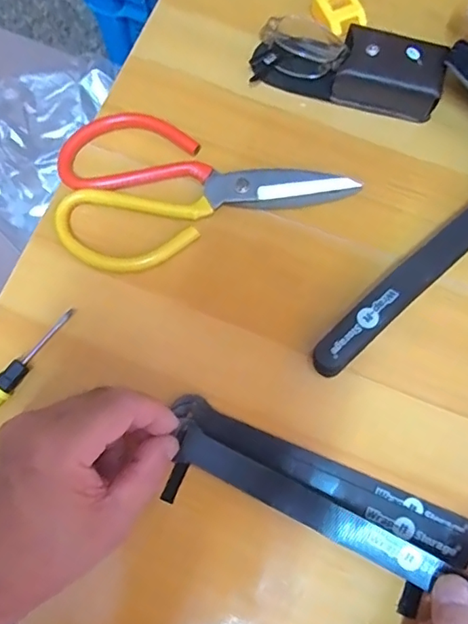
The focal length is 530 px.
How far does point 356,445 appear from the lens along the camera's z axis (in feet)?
1.117

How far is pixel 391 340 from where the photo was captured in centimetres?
35.2

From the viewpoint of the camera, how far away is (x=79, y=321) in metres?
0.361

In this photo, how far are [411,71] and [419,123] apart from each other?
0.039 metres

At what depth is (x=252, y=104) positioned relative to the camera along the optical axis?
40.6 cm

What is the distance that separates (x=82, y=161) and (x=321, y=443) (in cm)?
26.0

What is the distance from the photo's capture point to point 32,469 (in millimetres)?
254

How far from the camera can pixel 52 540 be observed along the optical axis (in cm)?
26.4

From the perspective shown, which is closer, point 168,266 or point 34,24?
point 168,266

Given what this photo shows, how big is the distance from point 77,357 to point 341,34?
301 millimetres

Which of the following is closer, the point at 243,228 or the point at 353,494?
the point at 353,494

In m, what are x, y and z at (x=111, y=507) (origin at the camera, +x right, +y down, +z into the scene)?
(-0.063, 0.101, 0.277)

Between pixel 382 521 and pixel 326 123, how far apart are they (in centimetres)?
28.2

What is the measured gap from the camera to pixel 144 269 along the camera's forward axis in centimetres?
36.6

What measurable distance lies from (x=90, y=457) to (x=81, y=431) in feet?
0.048

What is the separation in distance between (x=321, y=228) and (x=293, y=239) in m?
0.021

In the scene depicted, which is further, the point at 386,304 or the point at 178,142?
the point at 178,142

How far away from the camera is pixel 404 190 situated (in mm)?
385

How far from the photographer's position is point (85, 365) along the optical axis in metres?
0.356

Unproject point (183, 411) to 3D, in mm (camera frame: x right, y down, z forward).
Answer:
(-31, 61, 331)

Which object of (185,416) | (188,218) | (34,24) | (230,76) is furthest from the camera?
(34,24)

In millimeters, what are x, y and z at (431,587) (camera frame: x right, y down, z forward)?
(108, 151, 292)

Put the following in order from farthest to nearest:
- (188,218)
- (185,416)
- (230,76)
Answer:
(230,76), (188,218), (185,416)
